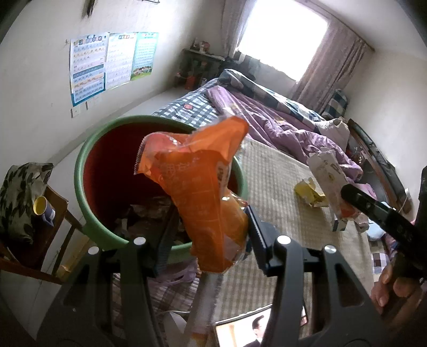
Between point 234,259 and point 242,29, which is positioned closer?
point 234,259

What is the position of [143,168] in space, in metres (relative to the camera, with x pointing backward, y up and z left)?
(-0.090, 0.000, 0.040)

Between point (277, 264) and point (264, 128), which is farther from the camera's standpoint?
point (264, 128)

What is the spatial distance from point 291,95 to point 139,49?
2404 mm

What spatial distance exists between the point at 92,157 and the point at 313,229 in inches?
17.11

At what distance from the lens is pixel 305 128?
146.9 cm

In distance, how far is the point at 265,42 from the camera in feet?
6.714

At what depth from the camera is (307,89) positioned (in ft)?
7.268

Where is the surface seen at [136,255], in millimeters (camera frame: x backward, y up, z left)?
(-62, -41, 35)

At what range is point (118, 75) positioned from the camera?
4.152 feet

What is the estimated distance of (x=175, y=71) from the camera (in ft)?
7.602

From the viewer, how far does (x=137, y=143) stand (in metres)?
0.281

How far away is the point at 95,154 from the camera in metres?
0.199

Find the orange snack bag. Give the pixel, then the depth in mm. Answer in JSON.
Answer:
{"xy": [202, 203], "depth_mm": 79}

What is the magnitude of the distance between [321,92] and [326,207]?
2773 millimetres

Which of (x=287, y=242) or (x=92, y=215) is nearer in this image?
(x=287, y=242)

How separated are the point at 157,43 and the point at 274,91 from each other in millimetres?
2045

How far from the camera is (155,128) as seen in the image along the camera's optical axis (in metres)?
0.284

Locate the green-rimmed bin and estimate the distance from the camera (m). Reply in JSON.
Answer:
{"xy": [80, 170], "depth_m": 0.151}
